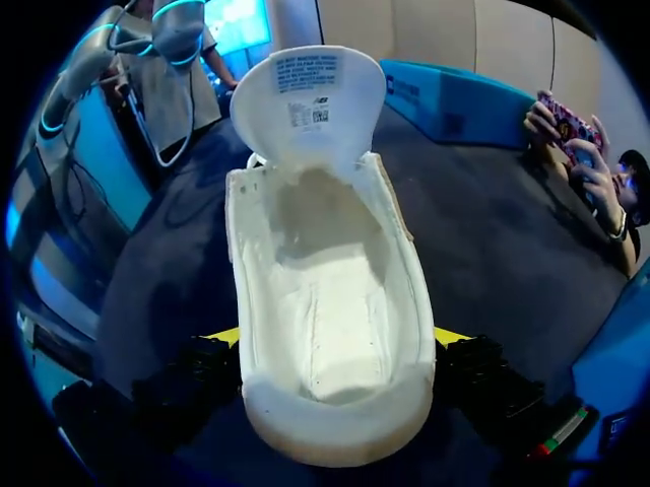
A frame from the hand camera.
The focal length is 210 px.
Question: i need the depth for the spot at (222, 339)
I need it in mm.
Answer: 78 mm

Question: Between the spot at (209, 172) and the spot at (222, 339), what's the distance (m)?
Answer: 0.412 m

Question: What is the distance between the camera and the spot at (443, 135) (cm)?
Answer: 32.4 cm

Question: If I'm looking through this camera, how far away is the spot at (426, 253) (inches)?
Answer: 7.7 in

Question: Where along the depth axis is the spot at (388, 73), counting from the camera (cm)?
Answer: 42.3 cm

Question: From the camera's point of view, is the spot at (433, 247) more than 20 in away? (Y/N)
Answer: N

